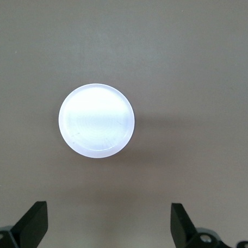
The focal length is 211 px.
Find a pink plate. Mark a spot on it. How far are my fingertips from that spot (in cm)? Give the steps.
Where the fingertips would meet: pixel (110, 207), depth ≈ 16.4 cm
Pink plate: pixel (96, 120), depth ≈ 52.5 cm
Forward = object depth - fingertip depth = 52.5 - 16.4 = 36.1 cm
Right of the fingertips ≈ -5.9 cm
Down from the fingertips ≈ -8.7 cm
Total distance = √(forward² + right² + down²) = √(36.1² + (-5.9)² + (-8.7)²) = 37.6 cm
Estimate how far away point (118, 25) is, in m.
0.48
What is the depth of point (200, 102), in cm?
52.8
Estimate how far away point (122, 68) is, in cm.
50.4
